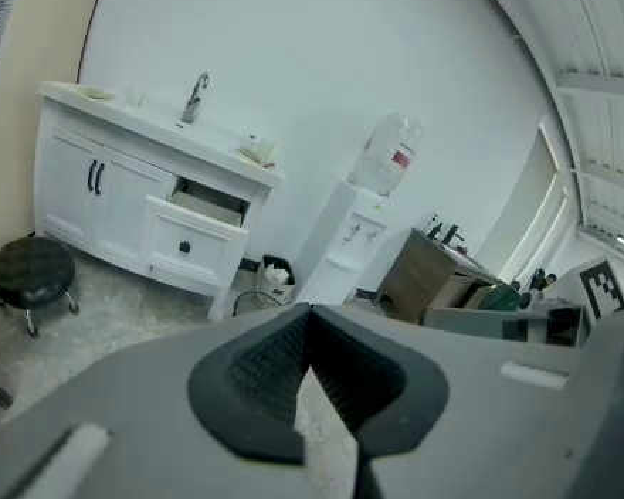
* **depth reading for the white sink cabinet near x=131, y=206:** 25 in
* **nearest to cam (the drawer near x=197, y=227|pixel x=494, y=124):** the drawer near x=197, y=227
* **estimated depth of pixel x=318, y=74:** 34 in
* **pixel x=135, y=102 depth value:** 27 in
